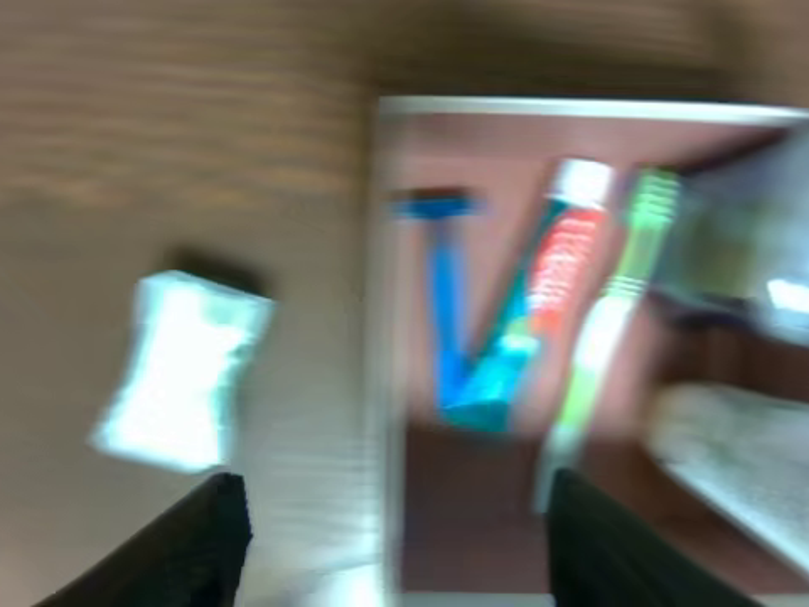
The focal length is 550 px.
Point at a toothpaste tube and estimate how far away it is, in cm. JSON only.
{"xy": [553, 263], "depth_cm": 28.2}
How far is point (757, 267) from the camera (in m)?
0.194
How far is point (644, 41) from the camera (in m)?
0.284
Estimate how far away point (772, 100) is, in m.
0.288
